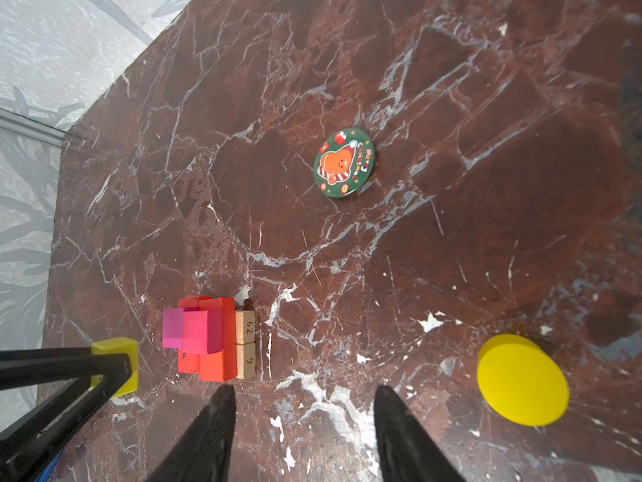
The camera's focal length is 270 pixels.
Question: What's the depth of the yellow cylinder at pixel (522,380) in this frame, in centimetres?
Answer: 12.0 centimetres

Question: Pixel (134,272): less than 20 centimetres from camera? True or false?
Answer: False

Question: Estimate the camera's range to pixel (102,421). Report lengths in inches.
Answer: 13.4 inches

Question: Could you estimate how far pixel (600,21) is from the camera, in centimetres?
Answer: 14.8 centimetres

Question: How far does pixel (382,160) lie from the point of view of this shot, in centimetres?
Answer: 19.4 centimetres

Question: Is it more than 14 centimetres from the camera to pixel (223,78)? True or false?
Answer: True

